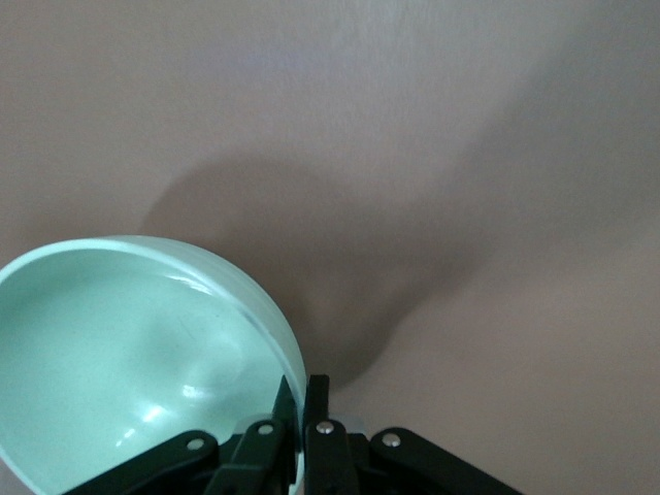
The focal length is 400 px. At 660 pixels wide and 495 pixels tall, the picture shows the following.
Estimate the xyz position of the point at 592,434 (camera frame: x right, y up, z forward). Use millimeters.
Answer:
(139, -99, 211)

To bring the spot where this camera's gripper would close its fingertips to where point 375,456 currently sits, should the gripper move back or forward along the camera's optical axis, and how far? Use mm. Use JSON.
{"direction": "back", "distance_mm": 57}

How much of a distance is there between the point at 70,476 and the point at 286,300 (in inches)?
4.60

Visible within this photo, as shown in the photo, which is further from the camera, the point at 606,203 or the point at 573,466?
the point at 573,466

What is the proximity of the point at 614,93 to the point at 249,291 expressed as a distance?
6.63 inches

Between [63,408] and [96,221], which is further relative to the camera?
[96,221]

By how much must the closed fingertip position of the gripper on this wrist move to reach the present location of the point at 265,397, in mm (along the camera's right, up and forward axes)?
(-21, -11, 26)

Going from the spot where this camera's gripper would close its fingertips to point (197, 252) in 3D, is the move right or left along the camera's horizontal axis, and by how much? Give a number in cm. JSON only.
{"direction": "left", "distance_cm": 4.2}

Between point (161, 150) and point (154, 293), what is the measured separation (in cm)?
6.7

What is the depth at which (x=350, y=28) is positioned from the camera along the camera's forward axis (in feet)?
0.543

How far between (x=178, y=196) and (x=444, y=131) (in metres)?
0.128

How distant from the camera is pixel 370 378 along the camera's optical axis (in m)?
0.214

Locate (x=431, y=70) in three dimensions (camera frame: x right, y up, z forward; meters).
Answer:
(0.042, 0.075, 0.167)

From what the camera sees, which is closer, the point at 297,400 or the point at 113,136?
the point at 297,400

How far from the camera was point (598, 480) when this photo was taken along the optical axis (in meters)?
0.218

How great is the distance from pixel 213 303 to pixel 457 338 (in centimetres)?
12.1

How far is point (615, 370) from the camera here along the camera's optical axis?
0.199 metres

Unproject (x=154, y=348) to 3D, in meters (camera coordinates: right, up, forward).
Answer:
(-0.086, -0.048, 0.191)

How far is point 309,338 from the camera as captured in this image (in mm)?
209

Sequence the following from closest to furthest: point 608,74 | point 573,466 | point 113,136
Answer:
point 608,74
point 113,136
point 573,466

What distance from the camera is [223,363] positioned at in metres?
0.194

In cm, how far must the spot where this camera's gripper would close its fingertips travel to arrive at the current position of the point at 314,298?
5.2

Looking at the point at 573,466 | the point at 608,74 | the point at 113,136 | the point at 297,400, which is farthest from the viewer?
the point at 573,466

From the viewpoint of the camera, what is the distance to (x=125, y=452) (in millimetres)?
182

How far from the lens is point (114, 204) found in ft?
0.651

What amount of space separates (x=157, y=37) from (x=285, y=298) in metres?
0.133

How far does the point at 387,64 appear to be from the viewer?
0.168m
